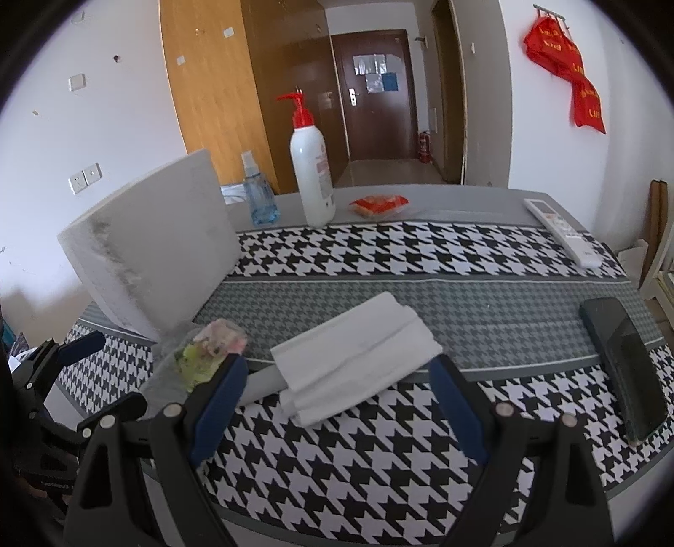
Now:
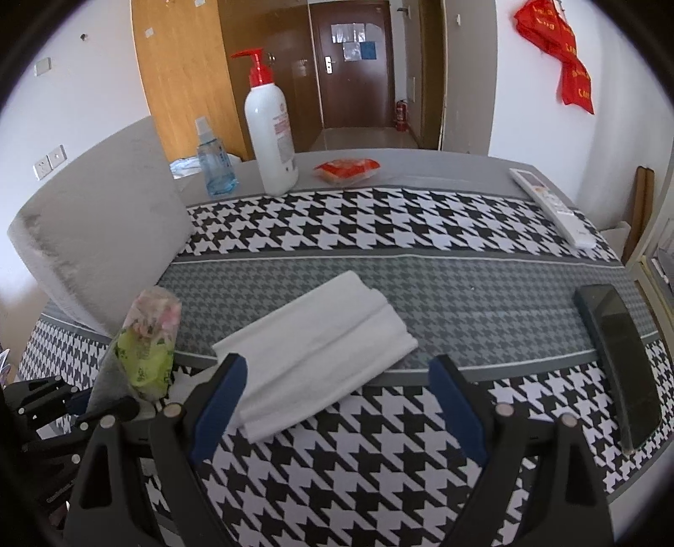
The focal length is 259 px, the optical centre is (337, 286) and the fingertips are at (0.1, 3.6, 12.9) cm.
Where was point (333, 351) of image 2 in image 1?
[372, 355]
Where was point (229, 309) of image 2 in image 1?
[281, 322]
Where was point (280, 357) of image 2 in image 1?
[327, 359]
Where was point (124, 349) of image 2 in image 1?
[187, 358]
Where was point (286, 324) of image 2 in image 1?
[332, 333]
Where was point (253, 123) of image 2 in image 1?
[298, 162]
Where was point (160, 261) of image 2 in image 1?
[213, 278]
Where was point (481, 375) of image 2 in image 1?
[495, 375]
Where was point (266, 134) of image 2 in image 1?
[309, 172]
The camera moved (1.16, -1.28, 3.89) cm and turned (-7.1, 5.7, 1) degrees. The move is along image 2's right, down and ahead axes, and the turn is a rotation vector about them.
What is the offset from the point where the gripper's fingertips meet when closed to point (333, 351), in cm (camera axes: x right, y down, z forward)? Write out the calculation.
In image 1: (372, 355)
Lens distortion: small
Corrected for the turn = (372, 355) rotated by (7.1, -5.7, -1) degrees = (346, 321)
Parallax in y = 321 - 351 = -30 px
Pixels from centre = 321 - 286 = 35 px
Depth = (focal length × move down - pixels from centre × move ahead) / parallax = (259 × (-1.28) - 35 × 3.89) / (-30) = (-331.52 - 136.15) / (-30) = -467.67 / (-30) = 15.6 cm
Right of the camera = (x - centre x) × depth / focal length = (333 - 337) × 15.6 / 259 = -0.2 cm
Down from the camera = (y - centre y) × depth / focal length = (351 - 286) × 15.6 / 259 = 3.9 cm
Offset = (right, down, depth) - fingertips = (-0.2, 3.9, 15.6) - (0.1, 3.6, 12.9) = (-0.3, 0.3, 2.7) cm
If I closed now, would that point be between the fingertips? no
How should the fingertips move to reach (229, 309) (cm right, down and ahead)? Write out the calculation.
In image 1: (281, 322)
Lens distortion: too large to triangulate
Depth by eye ≈ 19.6 cm
Right of the camera ≈ -8.7 cm
Down from the camera ≈ 1.8 cm
Offset = (right, down, depth) - fingertips = (-8.7, 1.8, 19.6) - (0.1, 3.6, 12.9) = (-8.8, -1.8, 6.7) cm
If I closed now, would that point be between the fingertips? no
